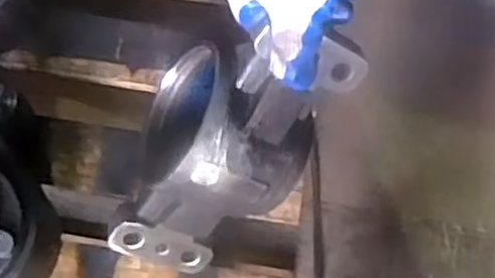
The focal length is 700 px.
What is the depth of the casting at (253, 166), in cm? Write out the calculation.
Endpoints: (334, 32), (187, 273)
Physical size ~ 20.5 cm
Size in pixels = sqrt((334 - 187)**2 + (273 - 32)**2) = 282 px
Distance = focal length * physical size / size in pixels = 700 * 20.5 / 282 = 50.9 cm
